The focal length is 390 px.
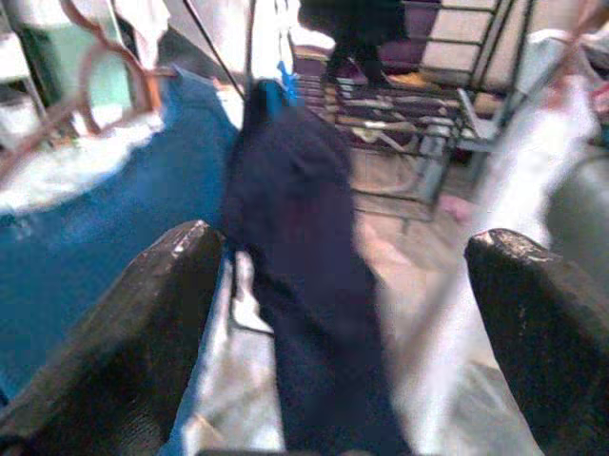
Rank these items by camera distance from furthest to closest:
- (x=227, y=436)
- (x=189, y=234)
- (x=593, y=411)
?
1. (x=227, y=436)
2. (x=189, y=234)
3. (x=593, y=411)

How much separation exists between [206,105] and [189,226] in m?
0.343

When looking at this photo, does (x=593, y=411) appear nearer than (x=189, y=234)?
Yes

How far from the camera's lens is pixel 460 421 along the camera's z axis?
82.7cm

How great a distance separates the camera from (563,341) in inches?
2.55

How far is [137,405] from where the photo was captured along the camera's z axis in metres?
0.062

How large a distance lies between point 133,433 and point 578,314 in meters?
0.076

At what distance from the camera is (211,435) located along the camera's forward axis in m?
0.786

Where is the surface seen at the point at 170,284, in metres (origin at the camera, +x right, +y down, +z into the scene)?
(-0.024, 0.011, 0.070)

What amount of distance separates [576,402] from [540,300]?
0.058 ft

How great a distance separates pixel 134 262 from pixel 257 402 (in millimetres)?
860

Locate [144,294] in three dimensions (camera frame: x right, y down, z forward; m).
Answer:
(-0.027, 0.012, 0.065)

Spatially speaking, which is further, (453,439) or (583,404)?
(453,439)

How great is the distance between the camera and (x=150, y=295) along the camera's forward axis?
0.214ft

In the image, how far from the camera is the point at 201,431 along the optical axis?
79.2cm

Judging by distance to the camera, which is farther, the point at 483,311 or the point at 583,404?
the point at 483,311

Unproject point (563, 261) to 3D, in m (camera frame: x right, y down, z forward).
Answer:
(0.051, 0.007, 0.075)

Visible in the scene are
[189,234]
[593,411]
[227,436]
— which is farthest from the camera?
[227,436]

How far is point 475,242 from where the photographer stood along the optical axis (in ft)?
0.314

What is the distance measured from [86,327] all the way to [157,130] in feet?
1.049

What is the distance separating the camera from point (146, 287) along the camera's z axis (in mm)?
67

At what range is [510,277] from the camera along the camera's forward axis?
81 millimetres

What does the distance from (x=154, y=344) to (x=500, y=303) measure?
0.072 m
